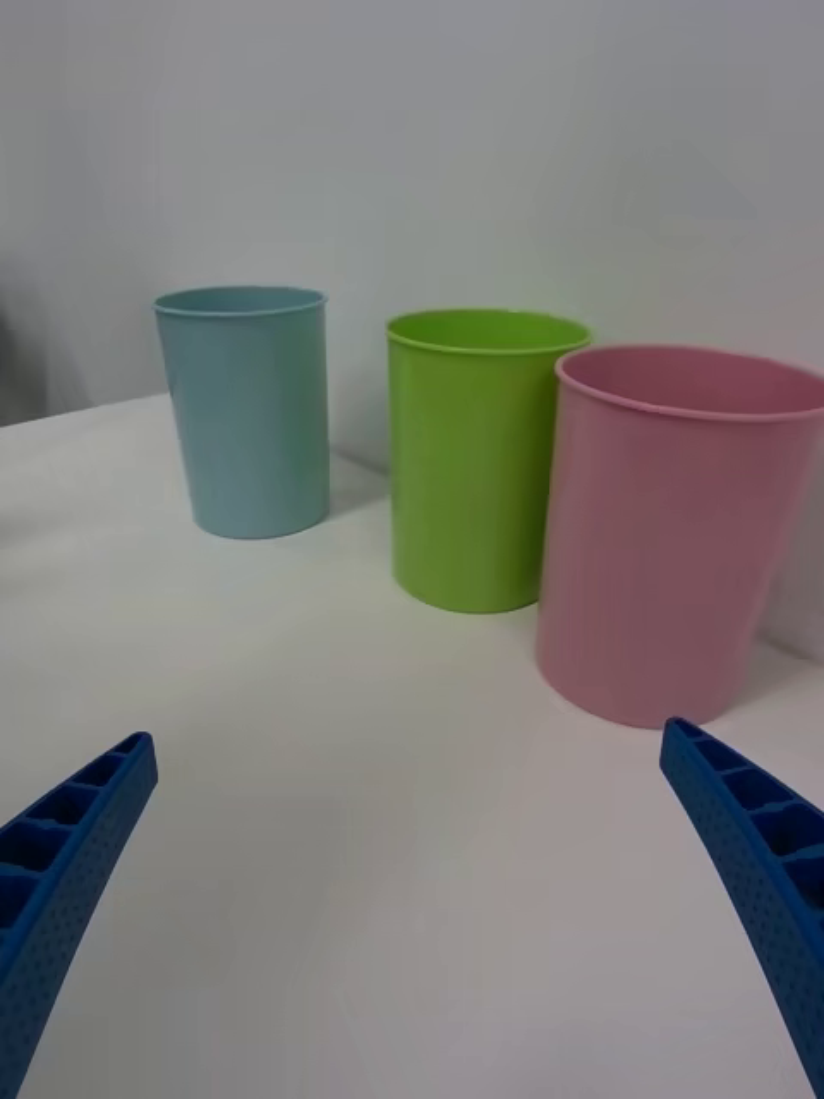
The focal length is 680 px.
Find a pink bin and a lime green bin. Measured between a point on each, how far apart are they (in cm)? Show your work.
Pink bin: pixel (670, 509), depth ≈ 37.7 cm
Lime green bin: pixel (472, 418), depth ≈ 48.6 cm
Offset across the image ≈ 12.3 cm
Depth offset = 48.6 − 37.7 = 10.9 cm
Distance = √(offset across the image² + depth offset²) = √(12.3² + 10.9²) = 16.4 cm
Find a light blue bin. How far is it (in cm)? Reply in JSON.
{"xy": [248, 390], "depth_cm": 60.9}
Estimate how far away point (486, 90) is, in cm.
55.6
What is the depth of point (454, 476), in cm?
51.4
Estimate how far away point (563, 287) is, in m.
0.570
